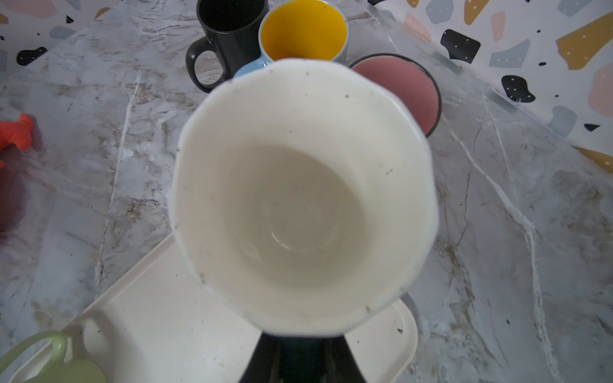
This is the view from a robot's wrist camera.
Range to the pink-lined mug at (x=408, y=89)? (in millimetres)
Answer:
approx. 196mm
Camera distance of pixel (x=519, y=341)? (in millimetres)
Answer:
approx. 229mm
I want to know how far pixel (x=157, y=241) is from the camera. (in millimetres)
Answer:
approx. 274mm
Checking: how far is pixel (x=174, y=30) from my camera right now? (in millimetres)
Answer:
approx. 366mm
